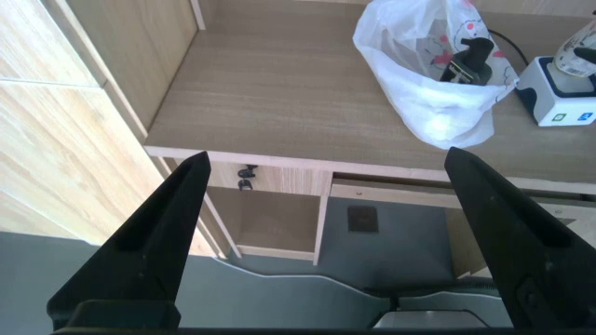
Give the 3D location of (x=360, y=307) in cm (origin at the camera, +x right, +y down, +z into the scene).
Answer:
(21.6, 44.3, 104.3)

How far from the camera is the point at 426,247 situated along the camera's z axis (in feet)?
3.80

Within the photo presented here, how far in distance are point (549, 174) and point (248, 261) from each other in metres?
0.92

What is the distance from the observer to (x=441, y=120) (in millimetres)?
466

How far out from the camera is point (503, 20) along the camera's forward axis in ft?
2.36

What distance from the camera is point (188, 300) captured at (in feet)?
3.48

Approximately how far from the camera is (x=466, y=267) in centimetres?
102.9

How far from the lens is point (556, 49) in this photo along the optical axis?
2.173 feet

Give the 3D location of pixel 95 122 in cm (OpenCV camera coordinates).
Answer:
(-31.9, -8.5, 48.9)

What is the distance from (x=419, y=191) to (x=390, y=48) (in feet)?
0.97

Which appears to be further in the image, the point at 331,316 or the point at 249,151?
the point at 331,316

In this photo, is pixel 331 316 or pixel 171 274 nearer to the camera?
pixel 171 274

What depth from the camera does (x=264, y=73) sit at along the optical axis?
60.7 centimetres

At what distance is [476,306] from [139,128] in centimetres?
115.0

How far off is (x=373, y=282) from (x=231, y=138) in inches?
31.98

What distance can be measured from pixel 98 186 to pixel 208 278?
1.809ft

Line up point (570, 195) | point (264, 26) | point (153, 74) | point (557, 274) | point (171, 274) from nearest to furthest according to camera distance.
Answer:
point (557, 274)
point (171, 274)
point (153, 74)
point (570, 195)
point (264, 26)

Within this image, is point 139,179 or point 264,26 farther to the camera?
point 264,26

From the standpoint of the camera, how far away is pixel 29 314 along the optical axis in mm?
1053

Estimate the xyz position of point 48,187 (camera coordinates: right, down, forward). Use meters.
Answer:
(-0.578, 0.026, 0.722)

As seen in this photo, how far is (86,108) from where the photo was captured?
0.46 metres

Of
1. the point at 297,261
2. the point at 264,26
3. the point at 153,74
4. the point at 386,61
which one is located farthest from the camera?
the point at 297,261

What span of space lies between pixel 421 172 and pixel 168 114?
0.44 meters
